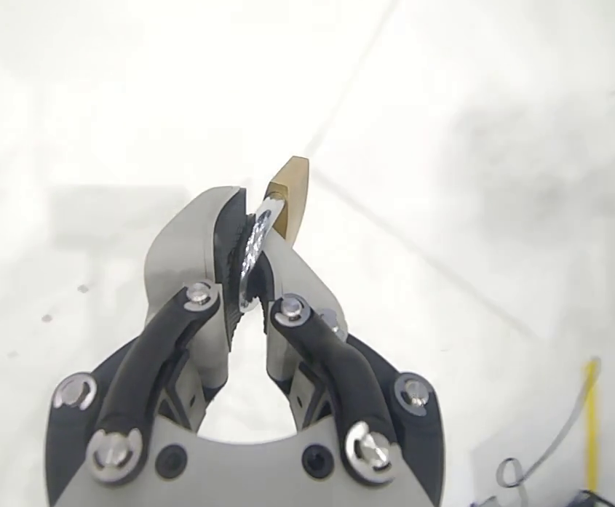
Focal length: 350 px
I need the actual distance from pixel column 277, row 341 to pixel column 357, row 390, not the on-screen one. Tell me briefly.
They're about 2.2 centimeters apart.
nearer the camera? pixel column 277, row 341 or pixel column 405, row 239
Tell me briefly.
Pixel column 277, row 341 sits closer.
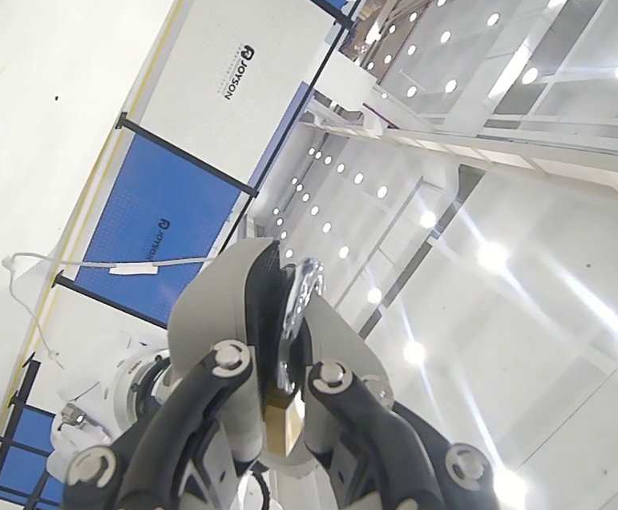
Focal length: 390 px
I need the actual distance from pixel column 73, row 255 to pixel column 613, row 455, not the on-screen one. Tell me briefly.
They're about 579.0 centimeters apart.
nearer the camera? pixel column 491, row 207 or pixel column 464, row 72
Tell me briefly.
Pixel column 491, row 207 sits closer.
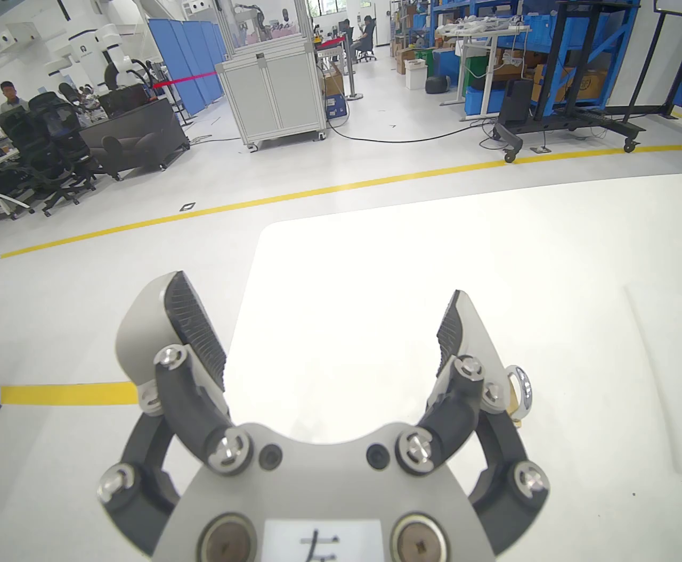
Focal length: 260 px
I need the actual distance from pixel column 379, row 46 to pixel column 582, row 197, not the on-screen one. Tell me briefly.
They're about 862.0 centimeters apart.
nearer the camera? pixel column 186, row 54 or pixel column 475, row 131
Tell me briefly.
Pixel column 475, row 131 sits closer.
